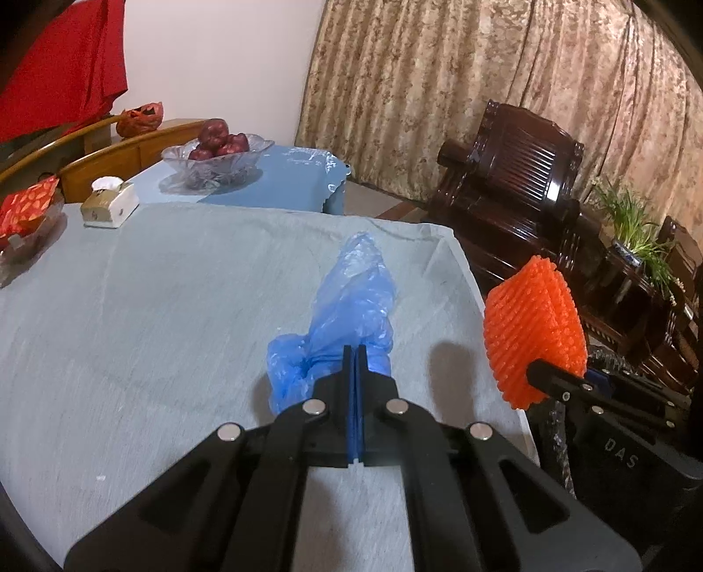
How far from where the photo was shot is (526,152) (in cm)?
127.9

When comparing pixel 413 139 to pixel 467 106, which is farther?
pixel 413 139

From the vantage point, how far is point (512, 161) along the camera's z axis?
4.407 feet

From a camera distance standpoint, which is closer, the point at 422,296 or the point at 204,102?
the point at 422,296

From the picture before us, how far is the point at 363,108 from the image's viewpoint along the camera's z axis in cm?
182.2

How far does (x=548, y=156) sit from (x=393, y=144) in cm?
117.9

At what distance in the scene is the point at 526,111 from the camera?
118.9 cm

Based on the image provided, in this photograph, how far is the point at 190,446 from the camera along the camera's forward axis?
5.98 inches

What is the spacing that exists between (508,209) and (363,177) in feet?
4.100

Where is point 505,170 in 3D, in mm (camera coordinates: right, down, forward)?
(945, -738, 1383)

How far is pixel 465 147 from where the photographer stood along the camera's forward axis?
104.7 centimetres

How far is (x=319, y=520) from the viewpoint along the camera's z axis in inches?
5.26

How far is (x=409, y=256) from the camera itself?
0.382 metres

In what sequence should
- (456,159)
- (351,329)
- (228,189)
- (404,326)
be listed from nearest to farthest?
(351,329) < (404,326) < (228,189) < (456,159)

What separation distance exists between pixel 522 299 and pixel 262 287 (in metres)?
0.262

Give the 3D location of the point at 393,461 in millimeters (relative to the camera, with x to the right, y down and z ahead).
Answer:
(11, 49, 65)

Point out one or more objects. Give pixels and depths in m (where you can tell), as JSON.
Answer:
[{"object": "grey tablecloth", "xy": [154, 308], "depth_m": 0.242}, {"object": "tissue box", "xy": [110, 205]}, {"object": "potted plant", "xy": [633, 225]}, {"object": "crumpled blue plastic bag", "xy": [352, 304], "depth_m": 0.142}, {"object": "red snack packet", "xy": [27, 207]}]

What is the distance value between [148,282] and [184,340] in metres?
0.118
